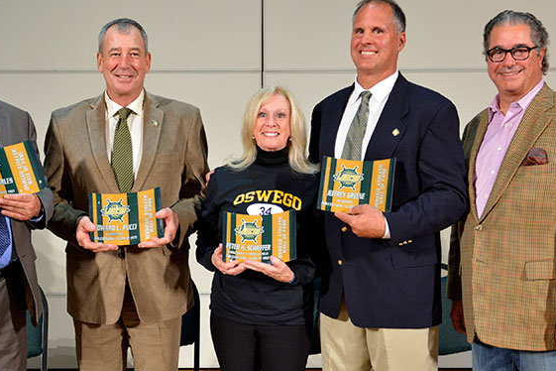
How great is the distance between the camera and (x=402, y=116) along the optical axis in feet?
7.46

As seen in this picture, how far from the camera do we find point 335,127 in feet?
7.91

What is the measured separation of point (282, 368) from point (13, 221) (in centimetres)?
110

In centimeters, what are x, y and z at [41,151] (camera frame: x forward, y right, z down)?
(450, -166, -24)

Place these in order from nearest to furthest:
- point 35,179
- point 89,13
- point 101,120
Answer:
point 35,179
point 101,120
point 89,13

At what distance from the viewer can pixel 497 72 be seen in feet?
7.39

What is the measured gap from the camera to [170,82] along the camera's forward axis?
4.53m

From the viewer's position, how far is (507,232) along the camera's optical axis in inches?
84.6

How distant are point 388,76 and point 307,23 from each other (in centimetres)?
232

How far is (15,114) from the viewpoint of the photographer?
241 cm

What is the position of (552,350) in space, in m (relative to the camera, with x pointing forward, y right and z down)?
(2.10, 0.86, 0.52)

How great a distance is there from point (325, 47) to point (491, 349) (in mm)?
2828

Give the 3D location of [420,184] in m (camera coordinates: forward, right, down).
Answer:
(2.29, 0.49, 0.00)

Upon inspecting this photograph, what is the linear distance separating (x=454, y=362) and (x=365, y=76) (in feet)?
9.72

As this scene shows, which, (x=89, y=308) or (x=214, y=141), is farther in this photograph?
(x=214, y=141)

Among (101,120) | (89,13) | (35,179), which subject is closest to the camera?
(35,179)

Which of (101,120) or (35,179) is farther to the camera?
(101,120)

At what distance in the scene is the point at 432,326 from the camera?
2266 mm

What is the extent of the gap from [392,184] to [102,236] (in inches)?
39.2

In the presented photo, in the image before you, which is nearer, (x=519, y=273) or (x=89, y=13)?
(x=519, y=273)

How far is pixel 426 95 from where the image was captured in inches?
91.0

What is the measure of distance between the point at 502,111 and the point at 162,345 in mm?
1501

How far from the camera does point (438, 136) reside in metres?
2.25
